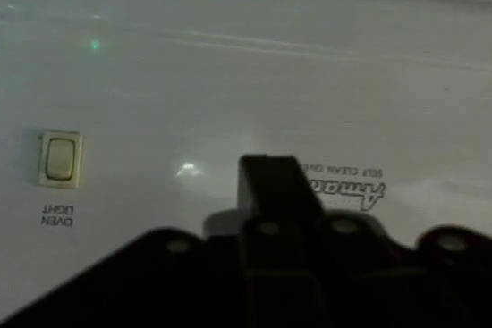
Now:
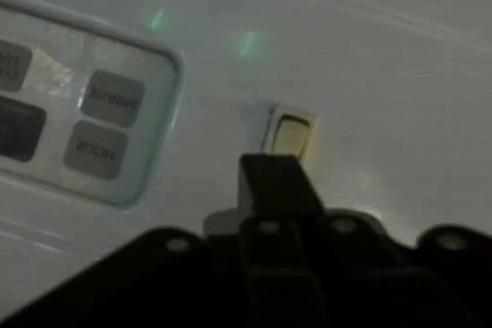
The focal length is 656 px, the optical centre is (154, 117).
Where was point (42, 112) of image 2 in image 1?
out of view
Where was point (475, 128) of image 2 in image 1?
[216, 113]
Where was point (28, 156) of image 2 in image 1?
out of view
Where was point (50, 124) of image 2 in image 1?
out of view
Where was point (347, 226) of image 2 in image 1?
on the gripper
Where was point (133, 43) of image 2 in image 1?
out of view
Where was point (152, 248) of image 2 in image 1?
on the gripper
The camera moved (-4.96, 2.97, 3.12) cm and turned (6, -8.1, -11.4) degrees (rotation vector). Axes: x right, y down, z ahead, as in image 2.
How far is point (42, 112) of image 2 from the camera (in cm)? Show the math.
In image 1: out of view, so can't triangulate
Estimated depth ≈ 21.7 cm
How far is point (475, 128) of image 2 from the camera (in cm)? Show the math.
In image 1: (216, 113)
Lens distortion: small
With the camera's turn undone = (216, 113) rotated by (-6, 8.1, 11.4) degrees = (304, 204)
Parallax in x = 304 − 475 = -171 px
Pixels from centre = 304 − 154 = 150 px
Depth = (focal length × move right − pixels from centre × move ahead) ÷ parallax = (656 × (-4.96) − 150 × 3.12) ÷ (-171) = (-3253.76 − 468) ÷ (-171) = -3721.76 ÷ (-171) = 21.8 cm
